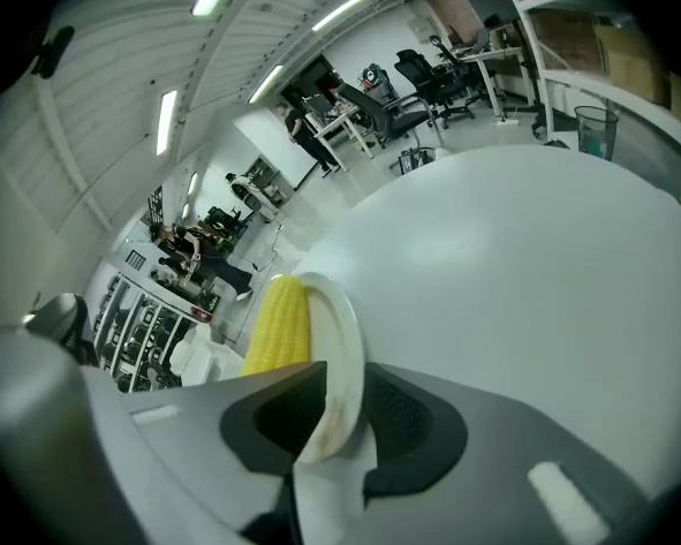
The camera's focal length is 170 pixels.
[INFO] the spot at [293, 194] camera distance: 155.9 inches.
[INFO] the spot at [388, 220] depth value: 6.6 inches.
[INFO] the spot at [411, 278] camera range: 4.8 inches.
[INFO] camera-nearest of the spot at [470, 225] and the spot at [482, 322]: The spot at [482, 322].
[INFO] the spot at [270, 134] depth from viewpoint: 135.2 inches.
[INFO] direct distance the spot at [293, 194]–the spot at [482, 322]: 177.0 inches.
